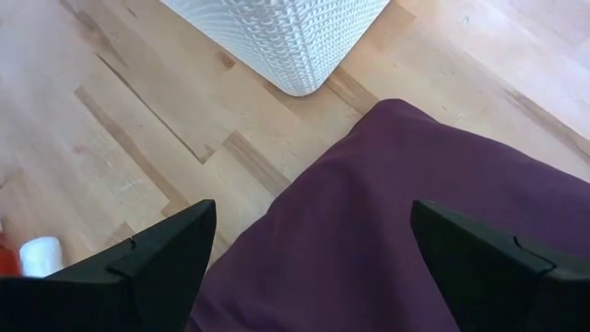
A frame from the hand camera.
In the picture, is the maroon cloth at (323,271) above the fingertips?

no

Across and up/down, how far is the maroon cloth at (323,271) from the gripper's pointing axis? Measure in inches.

right 0.3 in, then down 3.2 in

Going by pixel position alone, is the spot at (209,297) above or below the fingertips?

below

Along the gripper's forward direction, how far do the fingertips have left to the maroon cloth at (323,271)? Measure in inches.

2.7 in

